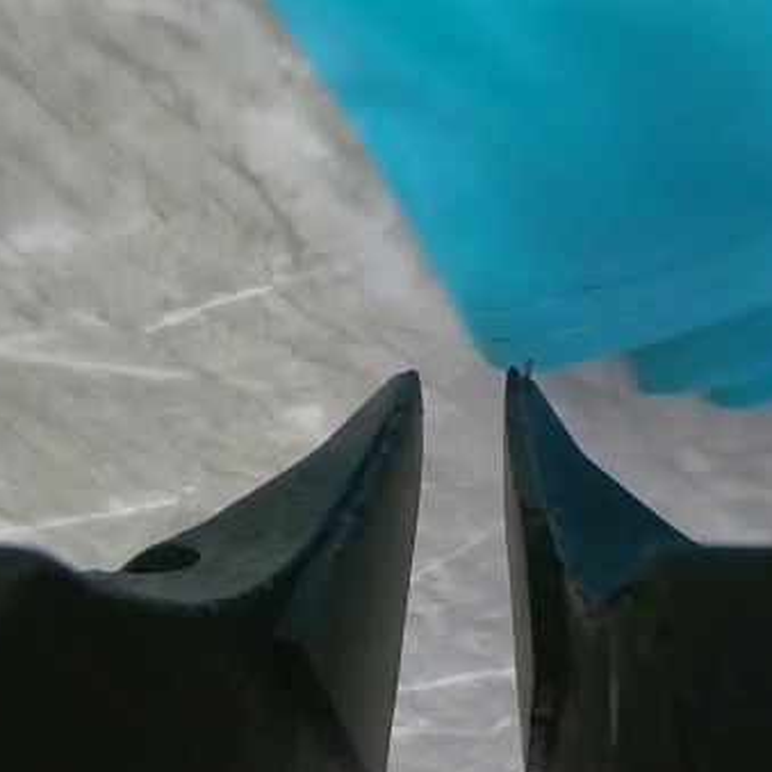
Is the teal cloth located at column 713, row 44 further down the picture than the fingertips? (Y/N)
N.
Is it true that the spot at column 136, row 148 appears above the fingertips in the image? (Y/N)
Y.
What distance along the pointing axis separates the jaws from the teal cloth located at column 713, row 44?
About 4.7 cm.
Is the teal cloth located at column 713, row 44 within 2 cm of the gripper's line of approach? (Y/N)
N.
